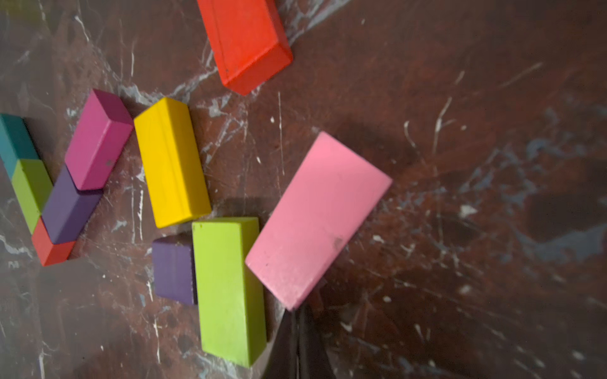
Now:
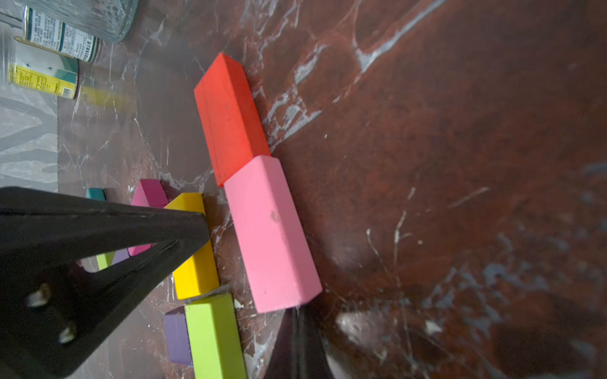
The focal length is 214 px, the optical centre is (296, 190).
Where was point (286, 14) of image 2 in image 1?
out of view
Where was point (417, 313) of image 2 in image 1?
[452, 200]
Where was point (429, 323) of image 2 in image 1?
[464, 207]
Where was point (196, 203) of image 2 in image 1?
[183, 114]
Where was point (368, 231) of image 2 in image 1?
[406, 124]
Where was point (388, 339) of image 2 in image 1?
[418, 231]
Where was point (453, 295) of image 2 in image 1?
[492, 175]
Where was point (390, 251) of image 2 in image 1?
[429, 142]
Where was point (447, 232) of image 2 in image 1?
[494, 113]
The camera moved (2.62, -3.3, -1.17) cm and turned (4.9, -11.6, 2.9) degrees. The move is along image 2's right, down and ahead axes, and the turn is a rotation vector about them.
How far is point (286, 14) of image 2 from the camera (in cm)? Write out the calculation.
In image 1: out of view, so can't triangulate
Depth by eye ≈ 10.4 cm
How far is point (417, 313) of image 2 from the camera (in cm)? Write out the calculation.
In image 1: (452, 200)
Lens distortion: small, but non-square pixels can throw off triangulation
Depth by eye ≈ 7.2 cm
